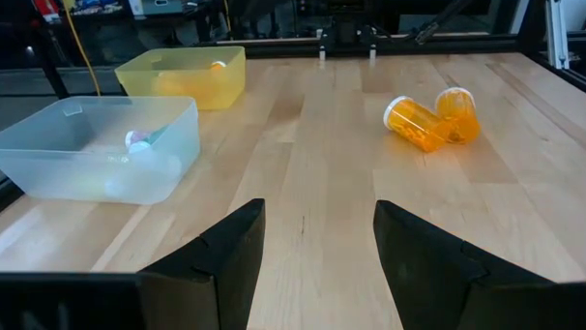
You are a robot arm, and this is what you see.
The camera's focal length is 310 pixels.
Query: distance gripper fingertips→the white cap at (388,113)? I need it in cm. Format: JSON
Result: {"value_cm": 31.2}
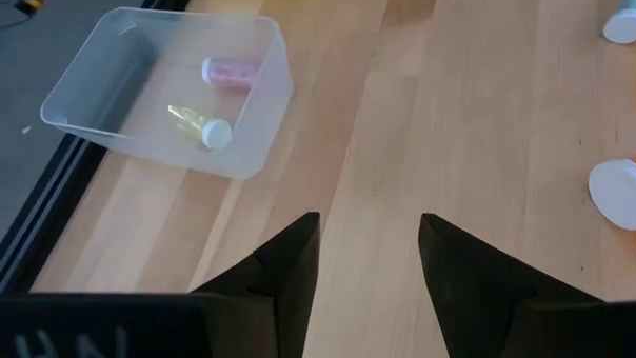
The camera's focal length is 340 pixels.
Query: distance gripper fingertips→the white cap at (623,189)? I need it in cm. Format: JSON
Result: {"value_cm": 19.3}
